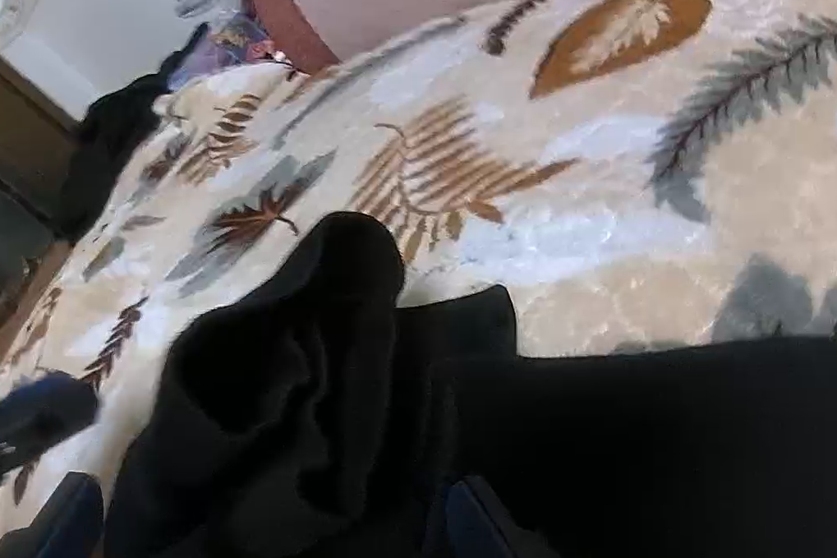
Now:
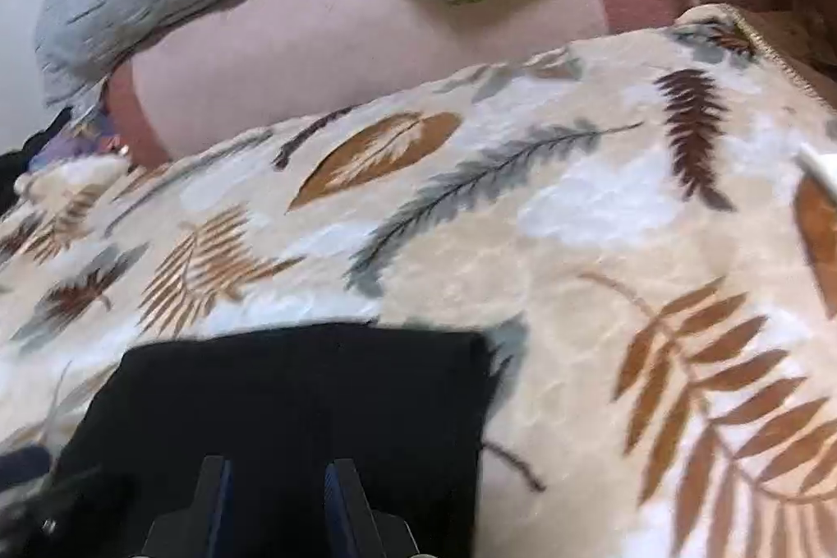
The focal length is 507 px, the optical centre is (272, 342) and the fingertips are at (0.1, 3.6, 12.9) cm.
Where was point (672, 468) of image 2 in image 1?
out of view
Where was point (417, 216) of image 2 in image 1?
[713, 113]
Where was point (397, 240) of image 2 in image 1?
[698, 142]
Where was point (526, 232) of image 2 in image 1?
out of view
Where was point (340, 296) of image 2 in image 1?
[651, 216]
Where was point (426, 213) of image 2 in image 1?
[723, 109]
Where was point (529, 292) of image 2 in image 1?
out of view
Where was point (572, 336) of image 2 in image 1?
out of view
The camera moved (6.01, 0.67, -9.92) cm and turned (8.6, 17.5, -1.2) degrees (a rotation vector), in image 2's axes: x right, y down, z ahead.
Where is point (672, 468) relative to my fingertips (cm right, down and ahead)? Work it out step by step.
In image 1: out of view, so can't triangulate
Depth by eye ≈ 14.8 cm
Right of the camera ≈ 15.7 cm
Down from the camera ≈ 4.9 cm
From the fingertips = (right, down, depth) - fingertips = (15.7, 4.9, 14.8) - (0.1, 3.6, 12.9) = (15.6, 1.3, 1.9) cm
Between the fingers? no
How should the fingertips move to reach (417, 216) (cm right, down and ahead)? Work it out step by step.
In image 1: (713, 113)
Lens distortion: too large to triangulate
Depth by eye ≈ 32.9 cm
Right of the camera ≈ 9.9 cm
Down from the camera ≈ -8.6 cm
From the fingertips = (right, down, depth) - fingertips = (9.9, -8.6, 32.9) - (0.1, 3.6, 12.9) = (9.8, -12.2, 20.0) cm
Between the fingers? no
